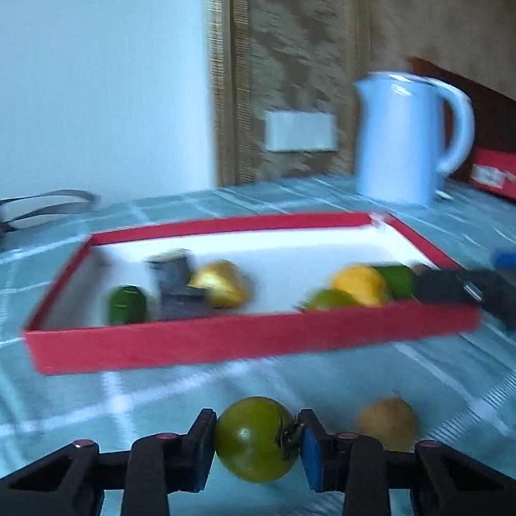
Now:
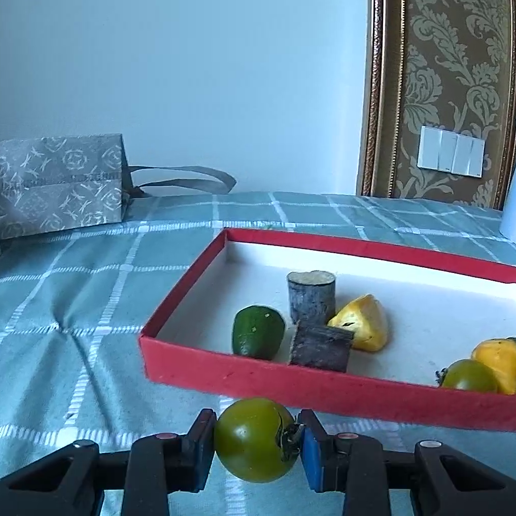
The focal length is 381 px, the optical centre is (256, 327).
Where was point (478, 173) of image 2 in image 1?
[330, 146]
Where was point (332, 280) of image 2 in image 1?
[189, 254]
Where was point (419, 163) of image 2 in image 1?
[270, 147]
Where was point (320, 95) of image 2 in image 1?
[167, 101]
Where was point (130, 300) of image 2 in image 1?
[15, 317]
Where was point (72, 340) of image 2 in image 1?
out of view
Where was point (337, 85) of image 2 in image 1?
[182, 89]
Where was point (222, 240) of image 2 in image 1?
[87, 246]
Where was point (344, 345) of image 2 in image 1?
[204, 300]
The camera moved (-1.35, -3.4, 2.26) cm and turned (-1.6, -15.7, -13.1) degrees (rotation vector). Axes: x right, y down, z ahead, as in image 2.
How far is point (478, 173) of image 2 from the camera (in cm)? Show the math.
Same point in image 1: (330, 146)
Lens distortion: too large to triangulate
Depth by eye ≈ 69.5 cm
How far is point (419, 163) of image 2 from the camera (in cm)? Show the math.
Same point in image 1: (270, 147)
Lens distortion: too large to triangulate
Depth by eye ≈ 67.6 cm
